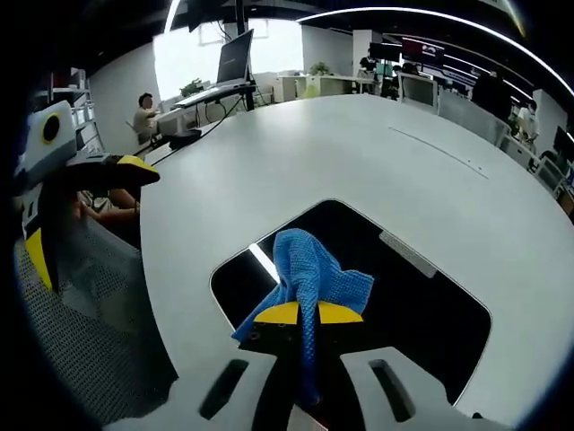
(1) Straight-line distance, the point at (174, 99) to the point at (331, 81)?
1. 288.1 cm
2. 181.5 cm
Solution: 1
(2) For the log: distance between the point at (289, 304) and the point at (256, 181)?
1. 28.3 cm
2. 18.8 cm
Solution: 2
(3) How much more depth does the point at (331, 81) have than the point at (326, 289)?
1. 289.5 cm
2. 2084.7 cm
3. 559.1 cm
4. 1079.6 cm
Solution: 1
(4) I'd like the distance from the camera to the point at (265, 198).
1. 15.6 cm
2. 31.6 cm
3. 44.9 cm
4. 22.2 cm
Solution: 4
